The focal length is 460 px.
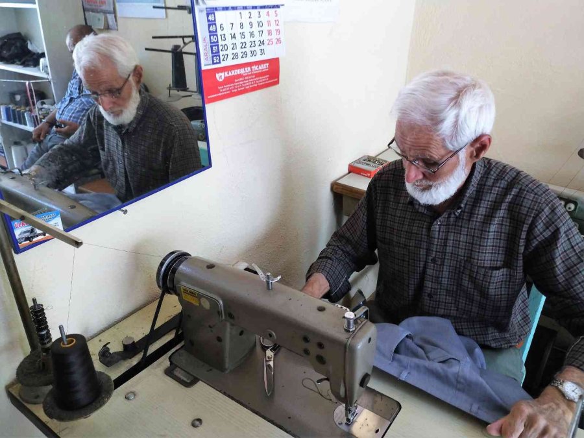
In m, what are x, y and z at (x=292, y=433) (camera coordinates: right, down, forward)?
(0.00, 0.43, 0.94)

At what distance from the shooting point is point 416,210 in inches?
54.6

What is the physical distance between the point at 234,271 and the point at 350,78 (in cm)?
111

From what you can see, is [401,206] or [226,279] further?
[401,206]

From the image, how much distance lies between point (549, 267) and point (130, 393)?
1086 millimetres

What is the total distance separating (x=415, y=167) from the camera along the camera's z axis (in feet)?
4.13

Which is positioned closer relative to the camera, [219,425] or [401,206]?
[219,425]

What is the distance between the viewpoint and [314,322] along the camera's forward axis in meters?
0.88

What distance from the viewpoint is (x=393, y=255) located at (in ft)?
4.78

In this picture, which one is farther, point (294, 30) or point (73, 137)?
point (294, 30)

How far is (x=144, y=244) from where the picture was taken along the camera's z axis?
1.22 metres

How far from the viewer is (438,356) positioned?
108cm

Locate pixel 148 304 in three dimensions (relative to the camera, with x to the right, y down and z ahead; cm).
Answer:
(-40, 24, 129)

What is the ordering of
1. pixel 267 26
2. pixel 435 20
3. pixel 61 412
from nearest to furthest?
1. pixel 61 412
2. pixel 267 26
3. pixel 435 20

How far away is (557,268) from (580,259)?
58 millimetres

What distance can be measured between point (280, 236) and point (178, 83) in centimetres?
75

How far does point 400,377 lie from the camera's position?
1.03 metres

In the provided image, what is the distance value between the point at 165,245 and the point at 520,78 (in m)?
1.72

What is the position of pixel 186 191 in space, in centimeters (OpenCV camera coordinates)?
(-29, -8, 128)

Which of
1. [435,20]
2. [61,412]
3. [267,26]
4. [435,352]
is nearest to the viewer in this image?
[61,412]

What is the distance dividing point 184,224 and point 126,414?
522mm

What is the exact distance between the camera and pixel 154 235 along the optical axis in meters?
1.24

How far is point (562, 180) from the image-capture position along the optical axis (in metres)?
2.11
